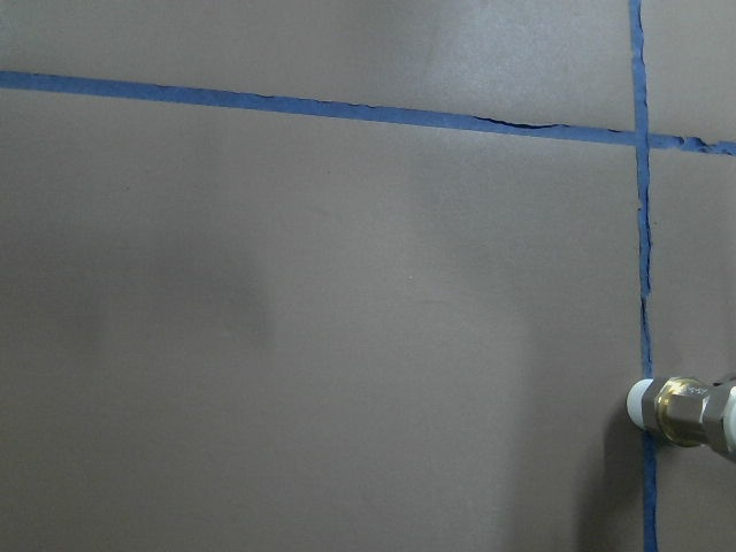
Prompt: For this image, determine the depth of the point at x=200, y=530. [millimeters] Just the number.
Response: 288

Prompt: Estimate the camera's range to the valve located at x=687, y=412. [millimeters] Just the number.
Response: 284

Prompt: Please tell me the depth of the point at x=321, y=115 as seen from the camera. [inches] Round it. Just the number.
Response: 13

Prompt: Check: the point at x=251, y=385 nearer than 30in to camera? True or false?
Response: true

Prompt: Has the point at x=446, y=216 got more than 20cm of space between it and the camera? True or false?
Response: true

